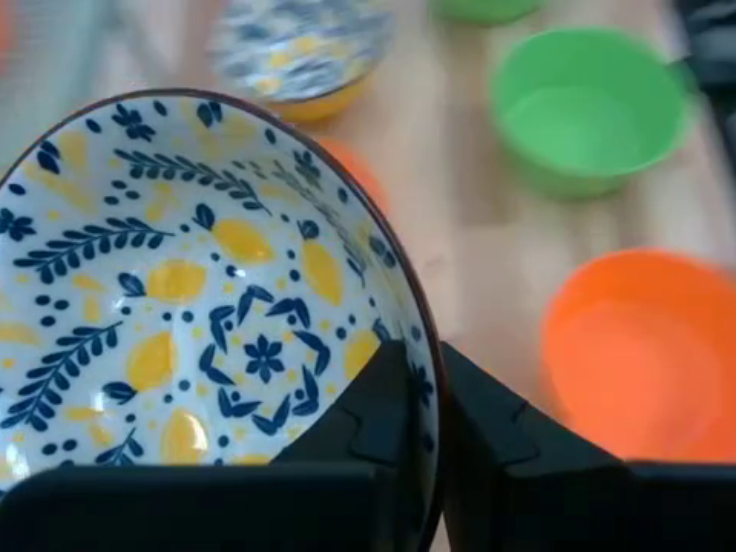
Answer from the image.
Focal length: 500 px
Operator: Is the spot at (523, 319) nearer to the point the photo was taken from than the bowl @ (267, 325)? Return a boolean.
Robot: false
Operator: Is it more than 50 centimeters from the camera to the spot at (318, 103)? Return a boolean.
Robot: false
